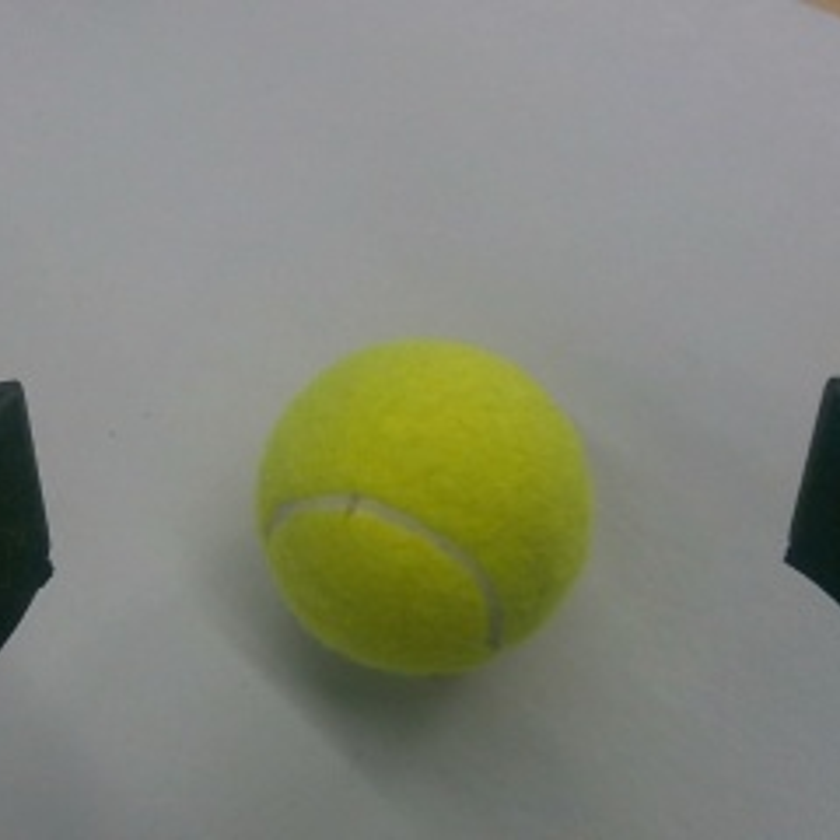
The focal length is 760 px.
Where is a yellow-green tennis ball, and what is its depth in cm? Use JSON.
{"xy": [421, 498], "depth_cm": 12.4}
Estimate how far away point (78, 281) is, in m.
0.229
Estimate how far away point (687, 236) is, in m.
0.242
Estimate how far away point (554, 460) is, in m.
0.134
